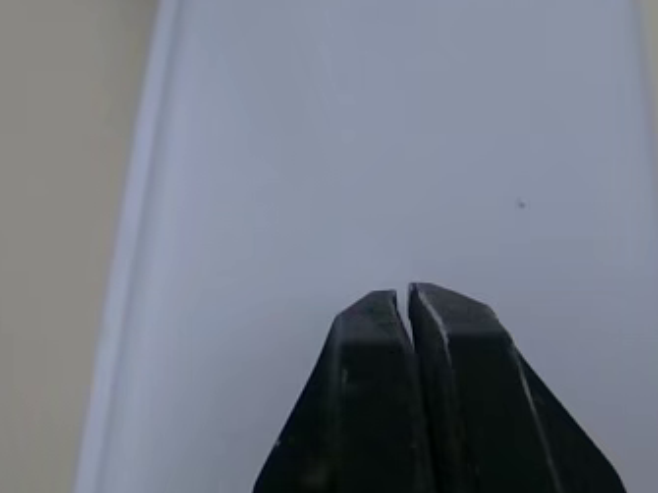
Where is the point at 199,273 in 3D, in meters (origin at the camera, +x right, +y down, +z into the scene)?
(-0.018, 0.004, 0.111)

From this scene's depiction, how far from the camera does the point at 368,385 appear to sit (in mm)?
71

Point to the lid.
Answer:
(403, 52)

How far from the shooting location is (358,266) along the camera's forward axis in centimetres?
11.1

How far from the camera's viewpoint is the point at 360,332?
0.260ft

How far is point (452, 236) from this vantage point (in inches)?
4.56

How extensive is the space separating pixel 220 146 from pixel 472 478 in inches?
2.86

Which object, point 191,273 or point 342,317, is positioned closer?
point 342,317

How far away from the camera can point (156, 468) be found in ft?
0.348

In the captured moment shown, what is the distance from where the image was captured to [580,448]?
6.7 centimetres

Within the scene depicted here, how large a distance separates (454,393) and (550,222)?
0.205ft

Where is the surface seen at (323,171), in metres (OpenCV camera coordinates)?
(-0.001, -0.011, 0.117)

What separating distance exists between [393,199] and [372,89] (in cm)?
2.0

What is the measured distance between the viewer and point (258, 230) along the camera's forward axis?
113 millimetres

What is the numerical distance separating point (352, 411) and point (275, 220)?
0.161 feet

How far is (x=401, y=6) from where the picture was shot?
13.4 centimetres
